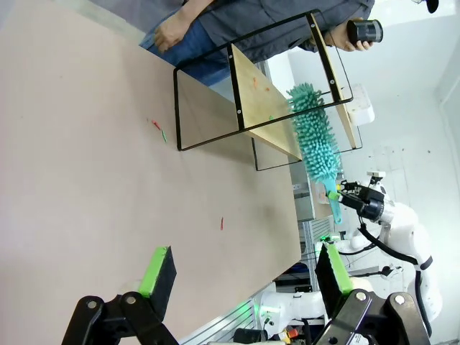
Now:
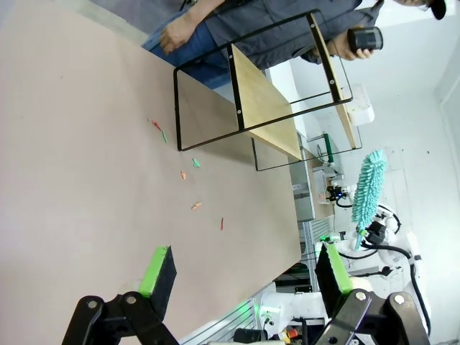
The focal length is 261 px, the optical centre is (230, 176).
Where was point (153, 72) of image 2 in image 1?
[152, 72]
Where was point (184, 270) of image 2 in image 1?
[184, 271]
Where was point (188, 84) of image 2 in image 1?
[188, 83]
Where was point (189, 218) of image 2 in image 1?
[189, 219]
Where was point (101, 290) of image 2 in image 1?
[101, 290]
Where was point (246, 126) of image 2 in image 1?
[246, 126]
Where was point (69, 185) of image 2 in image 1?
[68, 185]
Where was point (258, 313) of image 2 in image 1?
[258, 313]
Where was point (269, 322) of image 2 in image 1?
[269, 322]
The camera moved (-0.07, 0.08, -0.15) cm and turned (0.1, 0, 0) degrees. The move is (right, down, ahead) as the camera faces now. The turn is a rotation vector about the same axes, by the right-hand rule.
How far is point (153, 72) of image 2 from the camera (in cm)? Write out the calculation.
Same point in image 1: (152, 72)
Lens distortion: too large to triangulate
Estimated depth ≈ 51.7 cm
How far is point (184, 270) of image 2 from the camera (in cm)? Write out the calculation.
Same point in image 1: (184, 271)
Lens distortion: too large to triangulate
Estimated depth ≈ 48.7 cm
